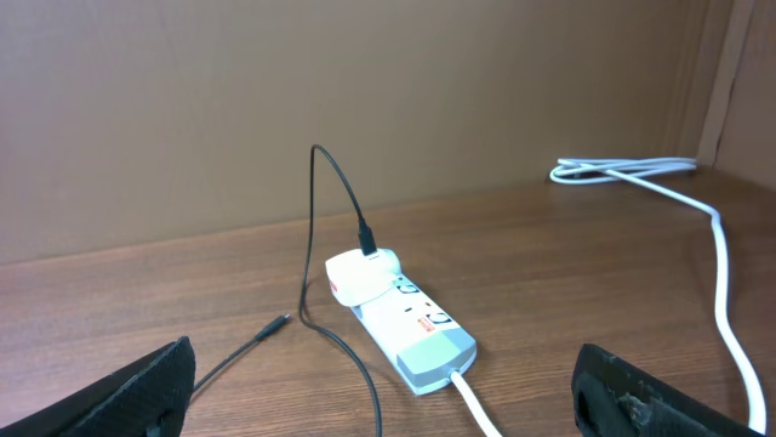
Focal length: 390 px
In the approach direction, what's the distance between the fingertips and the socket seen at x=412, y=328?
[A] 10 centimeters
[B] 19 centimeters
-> B
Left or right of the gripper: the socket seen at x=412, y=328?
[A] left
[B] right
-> B
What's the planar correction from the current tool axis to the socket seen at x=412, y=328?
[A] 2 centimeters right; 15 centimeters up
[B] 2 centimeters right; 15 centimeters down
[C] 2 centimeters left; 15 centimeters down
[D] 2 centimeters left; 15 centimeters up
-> B
